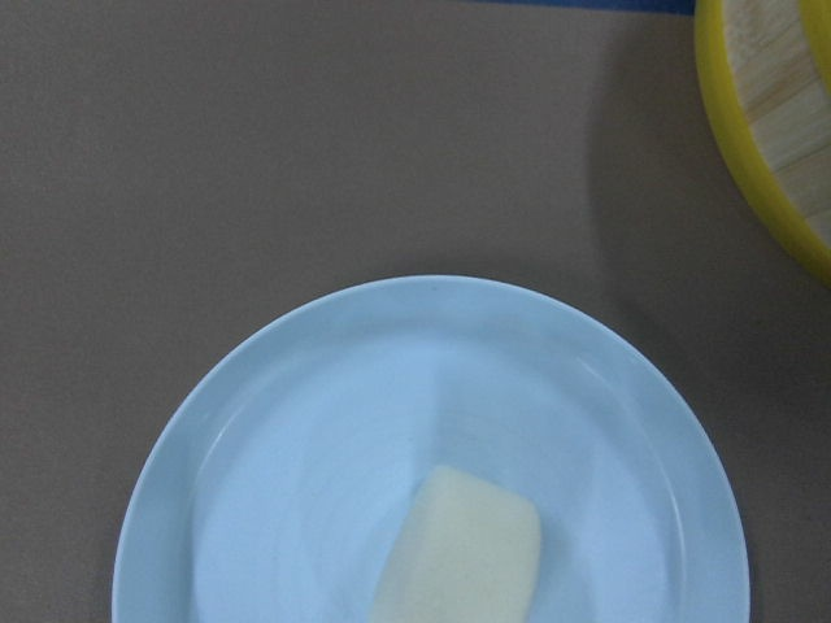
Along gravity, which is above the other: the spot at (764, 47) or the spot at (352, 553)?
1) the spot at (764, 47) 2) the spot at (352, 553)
1
